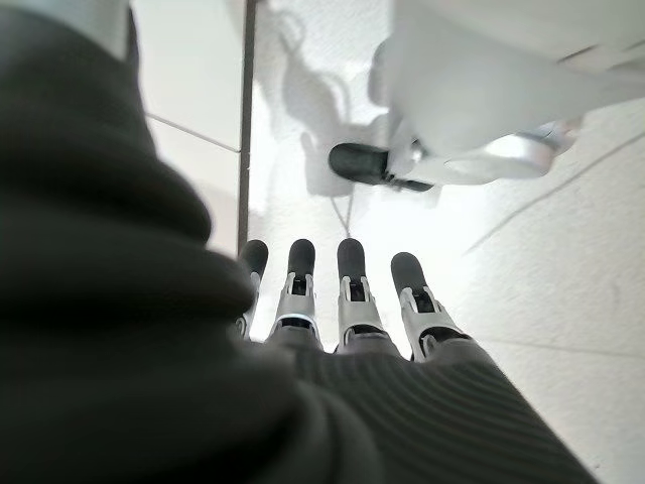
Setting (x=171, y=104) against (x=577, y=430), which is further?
(x=577, y=430)

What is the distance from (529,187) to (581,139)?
9.9cm

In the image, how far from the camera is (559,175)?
475 millimetres

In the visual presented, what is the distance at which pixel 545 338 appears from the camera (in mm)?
498

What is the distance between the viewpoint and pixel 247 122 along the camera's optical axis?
0.57 meters

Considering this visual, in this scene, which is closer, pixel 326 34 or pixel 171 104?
pixel 171 104

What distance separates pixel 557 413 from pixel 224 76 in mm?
775

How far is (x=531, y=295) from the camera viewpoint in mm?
501

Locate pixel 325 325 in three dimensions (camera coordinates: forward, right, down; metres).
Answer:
(0.595, 0.055, 0.158)

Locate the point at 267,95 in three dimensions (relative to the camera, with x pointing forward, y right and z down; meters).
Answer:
(0.588, -0.058, -0.294)

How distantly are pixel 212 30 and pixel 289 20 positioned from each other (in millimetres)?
208

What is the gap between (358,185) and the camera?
560mm

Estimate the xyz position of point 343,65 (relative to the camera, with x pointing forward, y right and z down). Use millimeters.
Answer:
(551, 84, -331)

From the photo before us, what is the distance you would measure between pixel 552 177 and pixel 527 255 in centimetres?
12.9

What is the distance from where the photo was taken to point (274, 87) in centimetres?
58.3

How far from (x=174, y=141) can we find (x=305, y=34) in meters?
0.37

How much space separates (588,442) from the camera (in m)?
0.48

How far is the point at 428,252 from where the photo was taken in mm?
539

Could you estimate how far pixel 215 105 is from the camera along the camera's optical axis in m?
0.44

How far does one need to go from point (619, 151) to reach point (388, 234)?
363 millimetres
